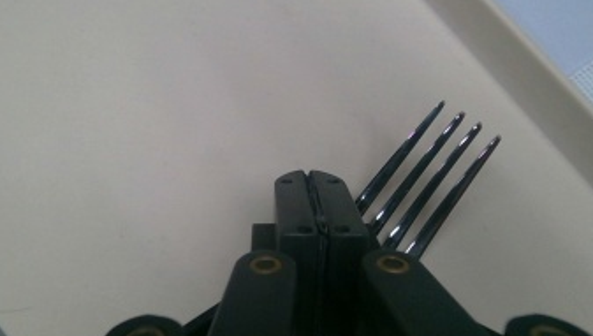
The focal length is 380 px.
the point at x=11, y=2/the point at x=157, y=306 farther from lens = The point at x=11, y=2.
the point at x=30, y=85 depth estimate = 124 mm.
closer one (the point at x=402, y=44, the point at x=534, y=298) = The point at x=534, y=298.
